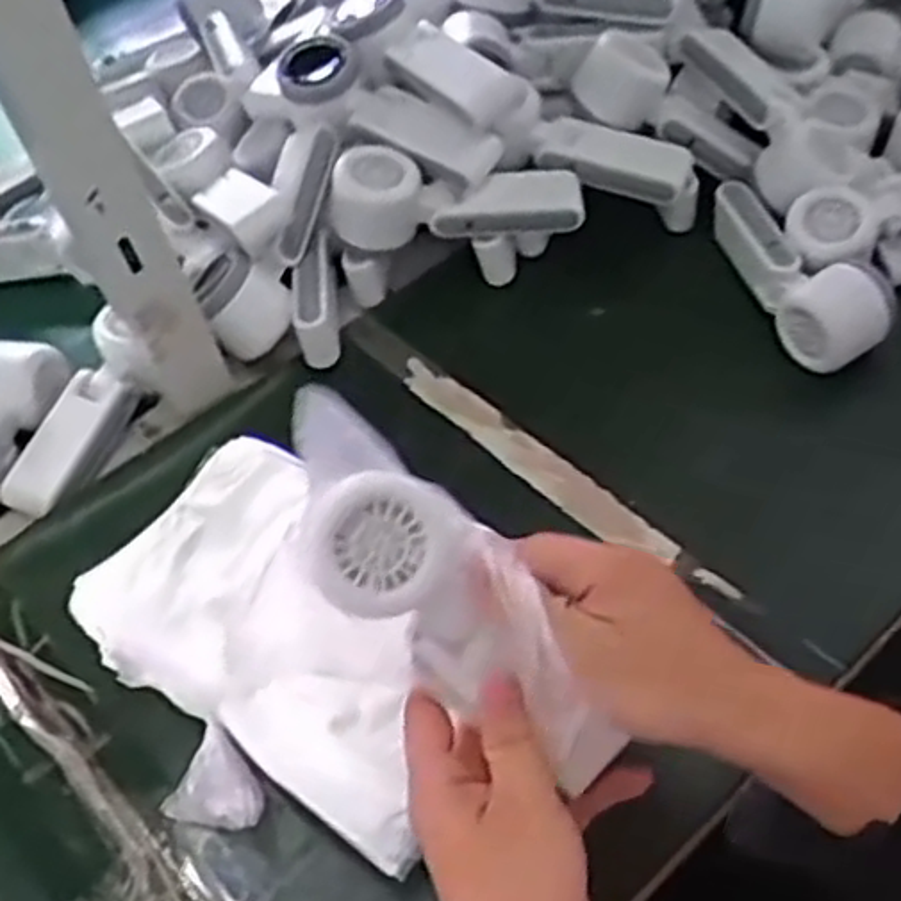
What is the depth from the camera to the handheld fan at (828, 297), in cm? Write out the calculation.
Edges: (713, 216), (890, 329)
Physical size parallel to the image plane ≈ 14.0 cm
Size in pixels = sqrt((890 - 713)^2 + (329 - 216)^2) = 210 px
Focal length ≈ 1060 px
Depth = focal length * physical size / size in pixels = 1060 * 14.0 / 210 = 70.7 cm
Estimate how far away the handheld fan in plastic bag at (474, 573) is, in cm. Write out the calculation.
Edges: (292, 441), (628, 743)
Physical size parallel to the image plane ≈ 18.0 cm
Size in pixels = sqrt((628 - 292)^2 + (743 - 441)^2) = 452 px
Depth = focal length * physical size / size in pixels = 1060 * 18.0 / 452 = 42.2 cm
